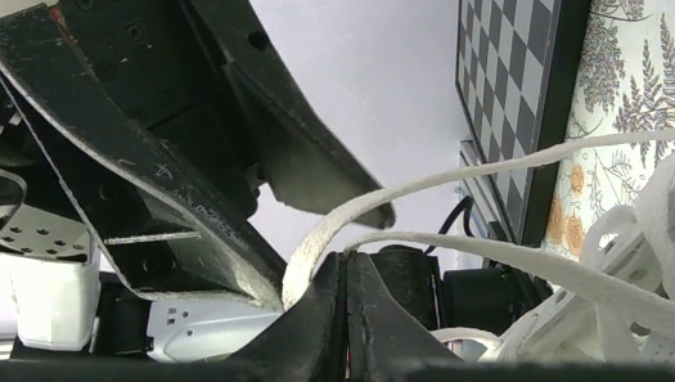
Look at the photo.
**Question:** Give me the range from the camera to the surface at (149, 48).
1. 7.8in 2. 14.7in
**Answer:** 1.

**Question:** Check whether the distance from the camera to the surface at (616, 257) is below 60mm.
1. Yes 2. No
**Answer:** 2.

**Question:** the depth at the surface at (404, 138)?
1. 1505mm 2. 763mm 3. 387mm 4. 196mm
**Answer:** 2.

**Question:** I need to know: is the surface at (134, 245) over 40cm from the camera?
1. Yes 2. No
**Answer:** 2.

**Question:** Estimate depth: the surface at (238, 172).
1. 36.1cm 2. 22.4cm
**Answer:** 2.

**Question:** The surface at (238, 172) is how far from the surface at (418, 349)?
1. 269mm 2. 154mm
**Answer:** 2.

